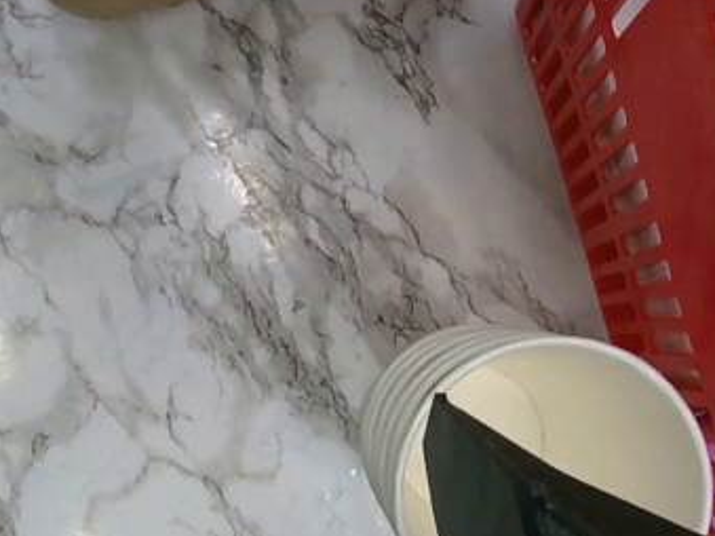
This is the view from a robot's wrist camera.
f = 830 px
The spot at (583, 239) from the spot at (237, 338), distance? (Unit: millimetres) approximately 180 mm
The spot at (675, 161) from the spot at (76, 167), distance? (Unit: millimetres) approximately 282 mm
The spot at (100, 165) from the spot at (359, 144), distance? (Unit: millimetres) approximately 137 mm
Depth check: which is nearer the camera, the spot at (675, 161) or the spot at (359, 144)? the spot at (675, 161)
i need the depth for the spot at (76, 167)
(Unit: millimetres) approximately 424 mm
Find the distance between the spot at (583, 239) and the camera. (Unit: millimetres) approximately 430 mm
Tell me the distance from the camera to the spot at (100, 165). (Unit: millimetres) approximately 425 mm
